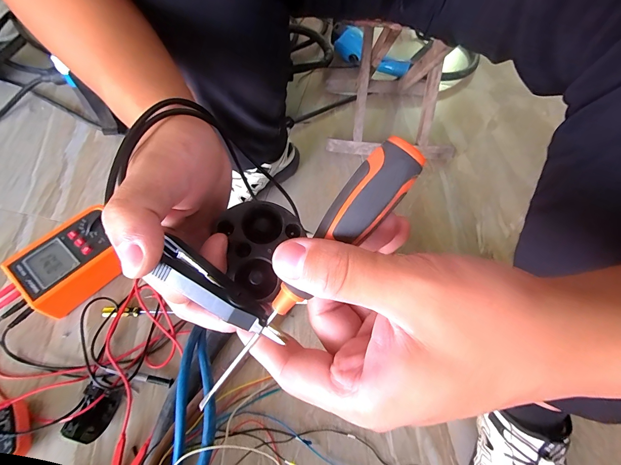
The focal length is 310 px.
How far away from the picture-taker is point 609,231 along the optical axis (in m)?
0.198

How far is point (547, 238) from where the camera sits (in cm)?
23.6

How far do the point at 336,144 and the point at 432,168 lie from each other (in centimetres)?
21.2

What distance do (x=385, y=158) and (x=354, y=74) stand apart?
0.829 m

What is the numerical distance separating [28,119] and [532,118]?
3.926ft

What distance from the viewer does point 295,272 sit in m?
0.126

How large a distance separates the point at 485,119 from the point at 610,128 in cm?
67.9

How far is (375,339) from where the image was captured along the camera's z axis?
0.126 meters

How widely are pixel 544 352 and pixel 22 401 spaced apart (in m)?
0.566

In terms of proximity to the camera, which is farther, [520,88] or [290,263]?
[520,88]

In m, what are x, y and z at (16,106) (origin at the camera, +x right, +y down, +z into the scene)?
(-0.677, -0.290, 0.726)

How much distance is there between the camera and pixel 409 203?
0.629 metres

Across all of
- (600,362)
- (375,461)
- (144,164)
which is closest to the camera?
(600,362)

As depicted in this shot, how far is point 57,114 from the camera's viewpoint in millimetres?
727

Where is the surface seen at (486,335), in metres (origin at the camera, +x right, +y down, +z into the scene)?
(0.057, 0.034, 0.103)

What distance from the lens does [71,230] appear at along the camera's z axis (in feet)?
1.634

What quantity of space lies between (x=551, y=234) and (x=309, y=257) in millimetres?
210

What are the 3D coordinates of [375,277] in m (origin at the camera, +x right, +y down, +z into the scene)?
(0.024, 0.016, 0.114)

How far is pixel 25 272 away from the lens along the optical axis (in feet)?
1.508

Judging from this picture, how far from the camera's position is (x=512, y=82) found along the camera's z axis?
839 mm

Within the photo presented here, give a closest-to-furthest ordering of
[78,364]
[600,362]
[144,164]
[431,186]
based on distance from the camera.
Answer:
[600,362]
[144,164]
[78,364]
[431,186]

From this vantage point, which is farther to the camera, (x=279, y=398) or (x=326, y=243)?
(x=279, y=398)

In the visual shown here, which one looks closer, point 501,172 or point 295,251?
point 295,251
